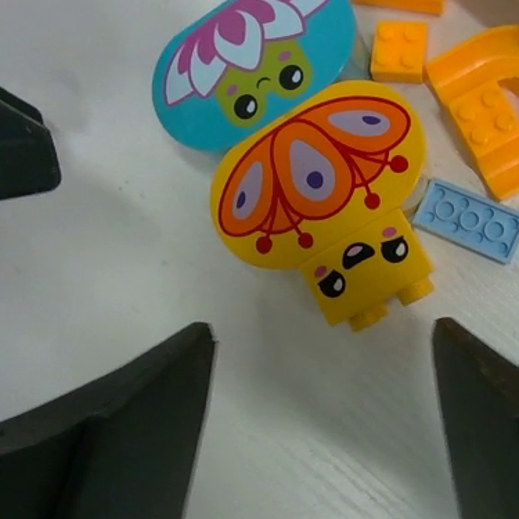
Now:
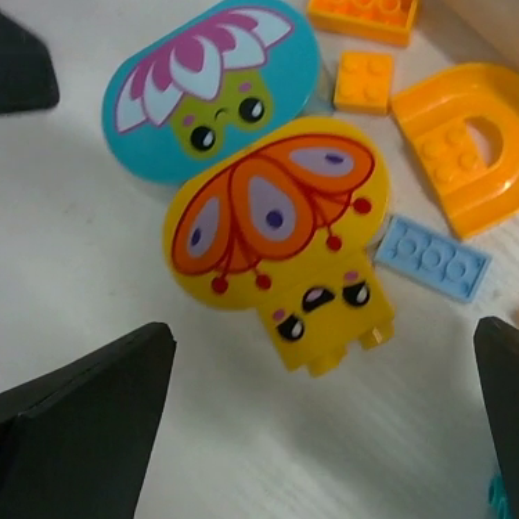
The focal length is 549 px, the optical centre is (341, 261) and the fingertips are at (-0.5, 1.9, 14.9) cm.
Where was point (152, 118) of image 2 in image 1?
[199, 90]
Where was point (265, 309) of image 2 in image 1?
[307, 266]
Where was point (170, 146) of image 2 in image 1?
[216, 115]
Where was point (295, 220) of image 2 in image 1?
[334, 180]
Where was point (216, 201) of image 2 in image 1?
[259, 165]
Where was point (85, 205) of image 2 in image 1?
[138, 179]
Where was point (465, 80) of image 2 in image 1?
[499, 43]
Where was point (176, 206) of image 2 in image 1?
[222, 172]
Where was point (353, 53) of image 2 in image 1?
[388, 22]
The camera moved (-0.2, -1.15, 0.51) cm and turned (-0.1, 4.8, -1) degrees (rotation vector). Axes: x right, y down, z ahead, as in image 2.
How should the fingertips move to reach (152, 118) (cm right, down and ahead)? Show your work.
In image 1: (199, 90)
Lens distortion: small
Corrected for the turn = (199, 90) rotated by (0.1, -4.8, 1) degrees = (152, 82)
Disparity in y = 82 - 118 = -36 px
Pixels from centre = 82 - 261 = -179 px
Depth = (focal length * move down - pixels from centre * move ahead) / disparity = (549 * (-1.15) - (-179) * 0.51) / (-36) = (-631.35 - (-91.29)) / (-36) = -540.06 / (-36) = 15.0 cm
Right of the camera = (x - centre x) * depth / focal length = (152 - 341) * 15.0 / 549 = -5.2 cm
Down from the camera = (y - centre y) * depth / focal length = (118 - 261) * 15.0 / 549 = -3.9 cm
Offset = (right, down, depth) - fingertips = (-5.2, -3.9, 15.0) - (-0.5, 1.9, 14.9) = (-4.7, -5.8, 0.1) cm
Between the fingers? no
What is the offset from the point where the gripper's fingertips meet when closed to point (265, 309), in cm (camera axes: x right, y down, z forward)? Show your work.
In image 1: (307, 266)
Lens distortion: small
Corrected for the turn = (307, 266) rotated by (0.1, -4.8, 1) degrees = (260, 264)
Disparity in y = 264 - 309 = -45 px
Pixels from centre = 264 - 261 = 3 px
Depth = (focal length * move down - pixels from centre * move ahead) / disparity = (549 * (-1.15) - 3 * 0.51) / (-45) = (-631.35 - 1.53) / (-45) = -632.88 / (-45) = 14.1 cm
Right of the camera = (x - centre x) * depth / focal length = (265 - 341) * 14.1 / 549 = -2.0 cm
Down from the camera = (y - centre y) * depth / focal length = (309 - 261) * 14.1 / 549 = 1.2 cm
Offset = (right, down, depth) - fingertips = (-2.0, 1.2, 14.1) - (-0.5, 1.9, 14.9) = (-1.5, -0.7, -0.8) cm
Between the fingers? maybe
